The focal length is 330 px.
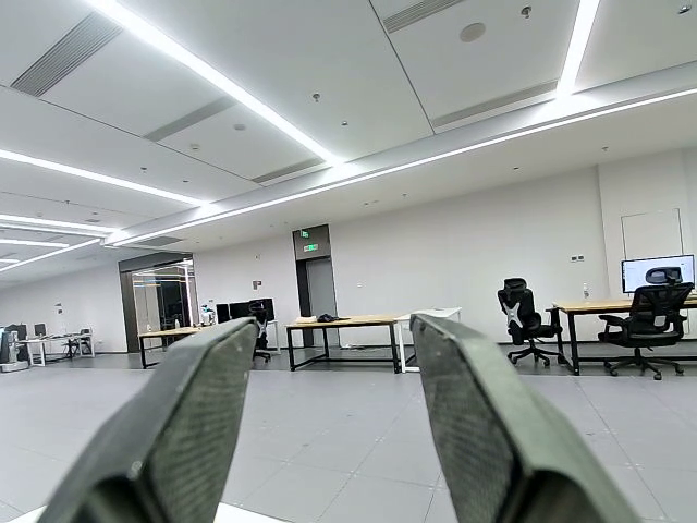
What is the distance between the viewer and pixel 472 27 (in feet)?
6.592

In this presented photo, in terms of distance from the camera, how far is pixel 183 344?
0.245 feet

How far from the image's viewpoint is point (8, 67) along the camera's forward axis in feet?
5.824

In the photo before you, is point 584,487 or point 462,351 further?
point 462,351

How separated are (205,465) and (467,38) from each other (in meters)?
2.725

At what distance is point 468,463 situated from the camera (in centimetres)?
6.7

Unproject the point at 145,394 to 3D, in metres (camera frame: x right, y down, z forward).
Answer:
(-0.038, 0.020, 0.064)

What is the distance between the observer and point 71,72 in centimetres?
192.8

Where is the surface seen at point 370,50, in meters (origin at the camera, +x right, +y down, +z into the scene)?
(0.179, -1.508, 2.073)

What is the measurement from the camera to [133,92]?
2158mm

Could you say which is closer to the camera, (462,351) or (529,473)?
(529,473)

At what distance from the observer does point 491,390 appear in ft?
0.204

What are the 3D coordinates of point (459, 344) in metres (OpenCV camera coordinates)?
(0.026, 0.012, 0.072)

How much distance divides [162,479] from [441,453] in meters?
0.060

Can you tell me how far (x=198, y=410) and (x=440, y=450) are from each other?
57 mm

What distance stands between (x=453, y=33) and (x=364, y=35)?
22.31 inches

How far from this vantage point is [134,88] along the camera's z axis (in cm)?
212.6

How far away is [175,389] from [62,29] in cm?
250.2

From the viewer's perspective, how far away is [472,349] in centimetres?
7.1
